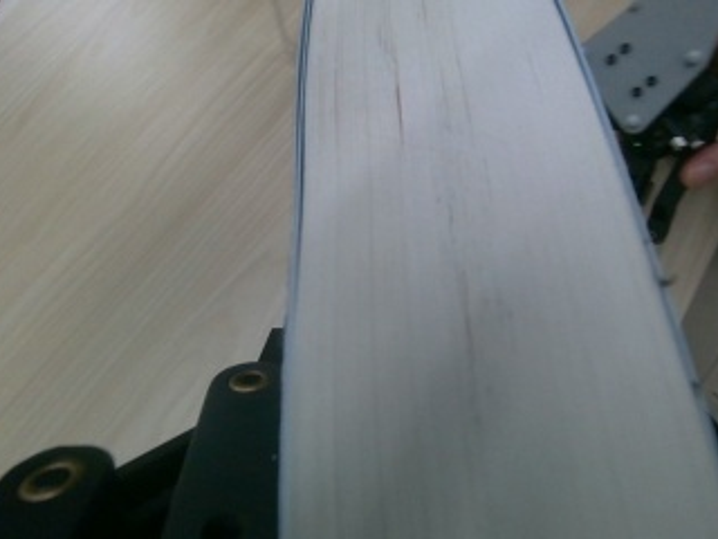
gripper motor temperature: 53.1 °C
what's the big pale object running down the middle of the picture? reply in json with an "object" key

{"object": "book"}

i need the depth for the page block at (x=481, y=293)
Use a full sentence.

In camera coordinates, the page block at (x=481, y=293) has a depth of 6.9 cm.

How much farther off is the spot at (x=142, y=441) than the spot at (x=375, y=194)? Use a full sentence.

The range offset of the spot at (x=142, y=441) beyond the spot at (x=375, y=194) is 23.2 cm.

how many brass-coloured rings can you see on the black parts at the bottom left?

there are two brass-coloured rings.

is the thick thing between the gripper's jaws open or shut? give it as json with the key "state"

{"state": "shut"}

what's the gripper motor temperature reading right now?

it's 53.1 °c

